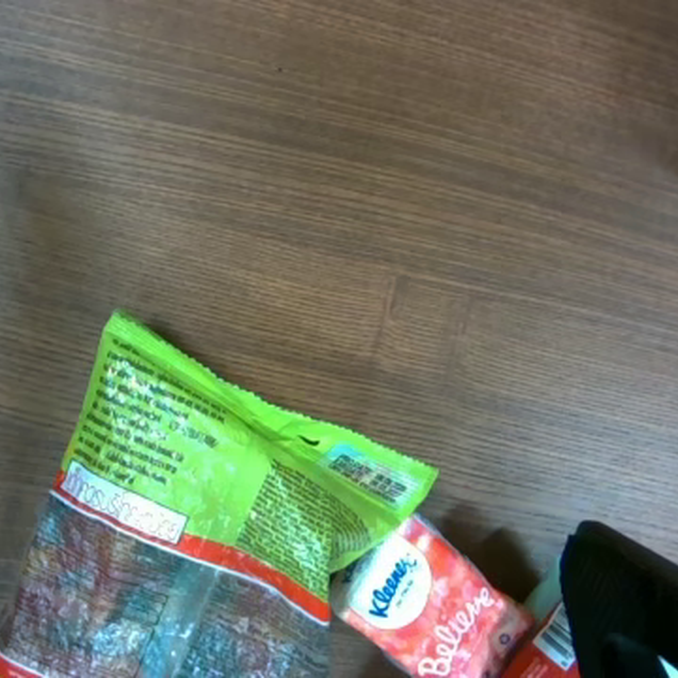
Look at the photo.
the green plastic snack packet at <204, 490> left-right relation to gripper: Left.
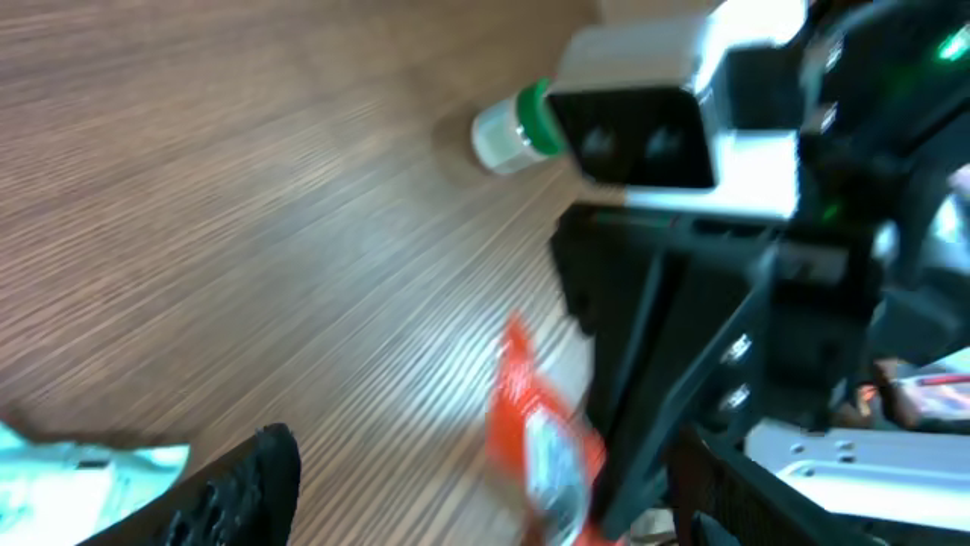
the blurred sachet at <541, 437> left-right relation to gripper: Right.
